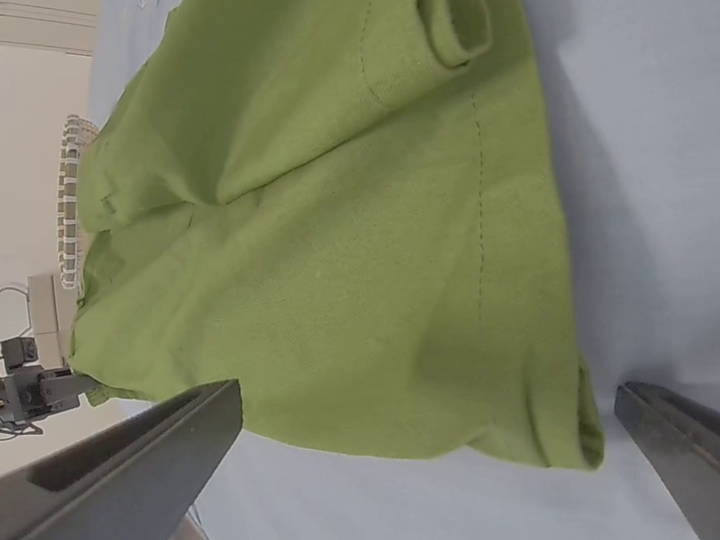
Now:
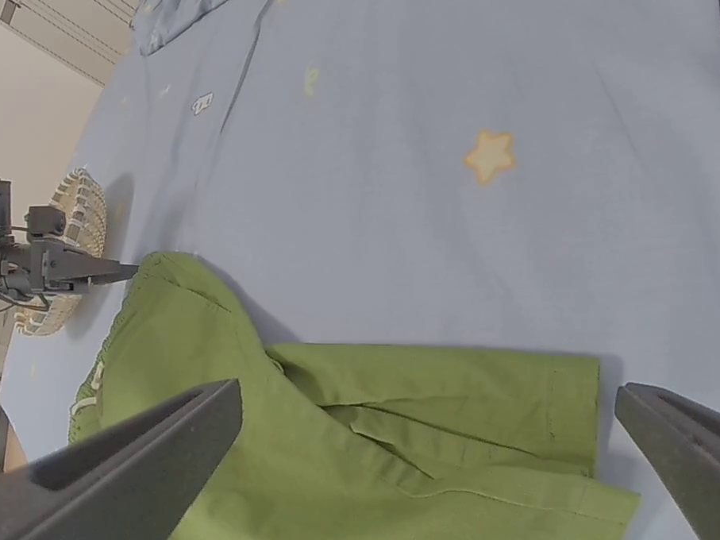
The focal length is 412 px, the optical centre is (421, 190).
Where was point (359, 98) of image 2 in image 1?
out of view
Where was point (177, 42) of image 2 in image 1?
out of view
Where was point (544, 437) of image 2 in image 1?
[487, 139]
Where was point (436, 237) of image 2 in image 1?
out of view
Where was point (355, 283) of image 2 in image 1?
hidden
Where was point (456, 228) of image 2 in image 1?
out of view
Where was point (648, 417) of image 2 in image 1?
on the gripper
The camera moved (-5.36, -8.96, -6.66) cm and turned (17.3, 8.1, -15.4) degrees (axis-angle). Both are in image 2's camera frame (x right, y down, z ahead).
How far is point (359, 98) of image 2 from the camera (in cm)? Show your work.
Same point in image 1: out of view, so can't triangulate
Estimated depth ≈ 33.8 cm
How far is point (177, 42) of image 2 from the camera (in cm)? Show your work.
Same point in image 1: out of view, so can't triangulate
Estimated depth ≈ 76.7 cm
